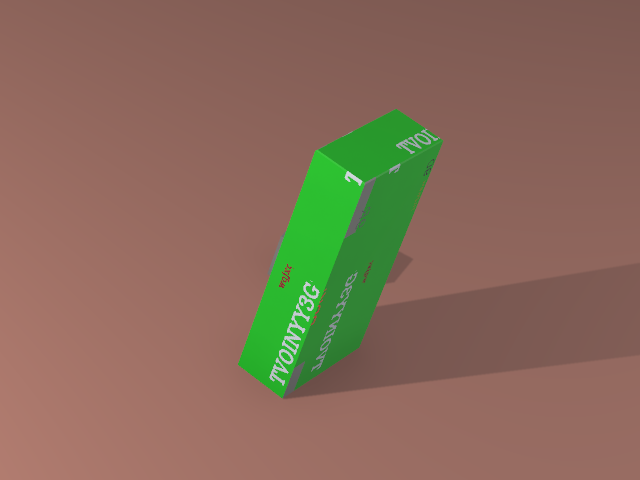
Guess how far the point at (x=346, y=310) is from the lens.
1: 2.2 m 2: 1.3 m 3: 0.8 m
2

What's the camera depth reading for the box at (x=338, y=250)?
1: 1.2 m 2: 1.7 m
1

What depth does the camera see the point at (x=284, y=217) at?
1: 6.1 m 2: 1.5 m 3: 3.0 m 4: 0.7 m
2

